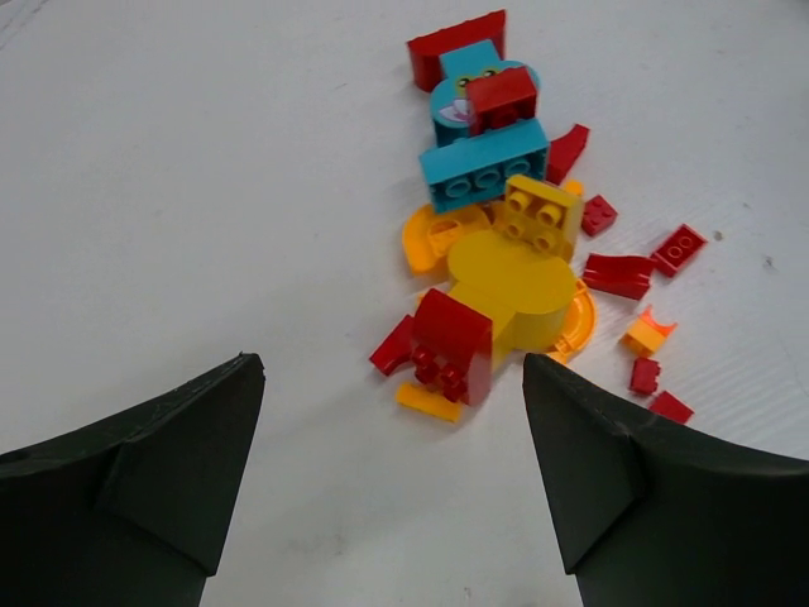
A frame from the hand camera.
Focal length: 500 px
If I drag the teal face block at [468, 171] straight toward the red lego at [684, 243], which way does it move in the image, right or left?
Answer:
Right
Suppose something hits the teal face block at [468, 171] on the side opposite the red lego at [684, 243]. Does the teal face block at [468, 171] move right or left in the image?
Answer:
Right
